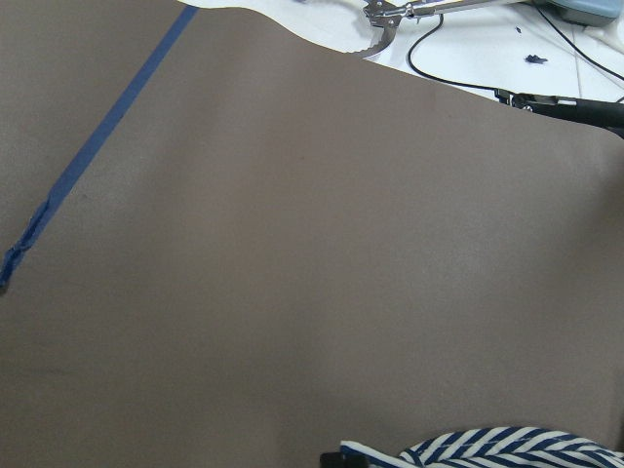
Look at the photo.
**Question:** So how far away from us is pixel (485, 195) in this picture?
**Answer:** I'd say 30.7 cm.

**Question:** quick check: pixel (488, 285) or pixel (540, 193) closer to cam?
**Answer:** I'd say pixel (488, 285).

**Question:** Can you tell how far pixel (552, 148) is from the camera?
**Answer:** That's 34.2 cm.

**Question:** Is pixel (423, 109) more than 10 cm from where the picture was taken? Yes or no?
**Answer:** yes

